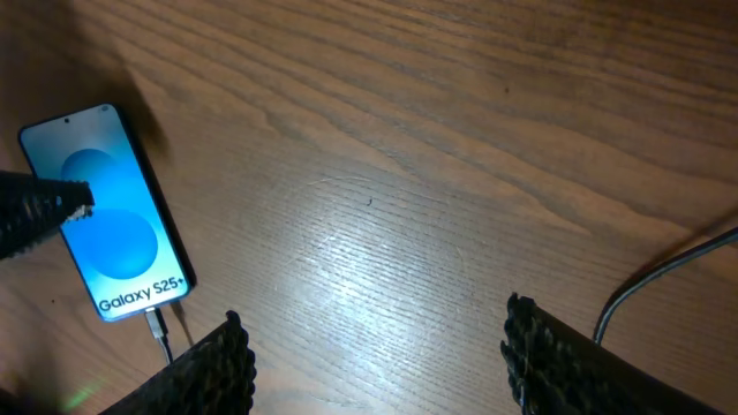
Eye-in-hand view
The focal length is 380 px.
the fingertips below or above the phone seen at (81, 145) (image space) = Below.
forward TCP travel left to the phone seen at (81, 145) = 19.3 centimetres.
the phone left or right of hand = Left.
